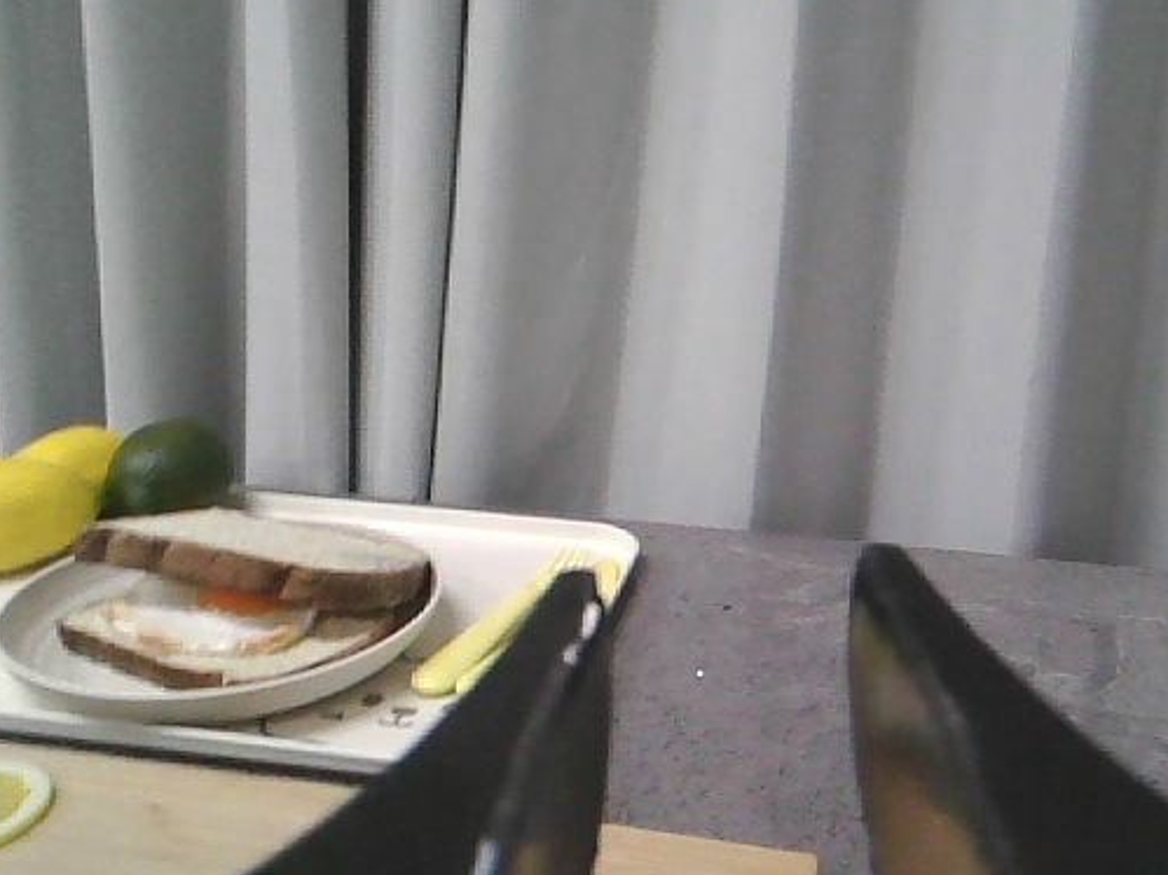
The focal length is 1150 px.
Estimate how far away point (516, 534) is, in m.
0.714
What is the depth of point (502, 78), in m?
0.721
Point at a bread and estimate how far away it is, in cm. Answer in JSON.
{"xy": [305, 565], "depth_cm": 53.7}
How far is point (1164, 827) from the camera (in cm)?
6.7
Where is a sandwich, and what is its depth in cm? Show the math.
Location: (242, 600)
Endpoints: (108, 597), (424, 597)
Apparent size = 424 - 108 = 316 px
Real size ≈ 14.8 cm
Depth = focal length × real size / apparent size = 1150 × 14.8 / 316 = 53.9 cm
